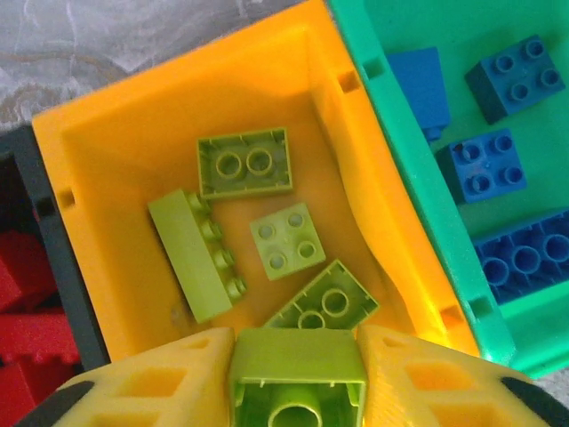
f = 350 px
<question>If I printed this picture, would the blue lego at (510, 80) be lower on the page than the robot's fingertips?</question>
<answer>No</answer>
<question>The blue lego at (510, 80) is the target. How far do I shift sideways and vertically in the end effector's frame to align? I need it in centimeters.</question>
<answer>Right 10.9 centimeters, up 5.7 centimeters</answer>
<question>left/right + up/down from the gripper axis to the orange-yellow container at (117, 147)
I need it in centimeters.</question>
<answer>Left 7.4 centimeters, up 3.4 centimeters</answer>
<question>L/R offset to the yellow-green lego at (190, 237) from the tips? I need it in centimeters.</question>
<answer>Left 5.0 centimeters</answer>
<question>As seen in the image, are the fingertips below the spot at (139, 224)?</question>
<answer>Yes</answer>
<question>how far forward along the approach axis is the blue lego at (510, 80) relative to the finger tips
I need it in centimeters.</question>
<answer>11.9 centimeters</answer>
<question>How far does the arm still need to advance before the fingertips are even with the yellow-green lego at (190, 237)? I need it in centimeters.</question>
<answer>7.8 centimeters</answer>
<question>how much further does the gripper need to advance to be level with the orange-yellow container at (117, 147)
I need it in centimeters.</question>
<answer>7.4 centimeters</answer>
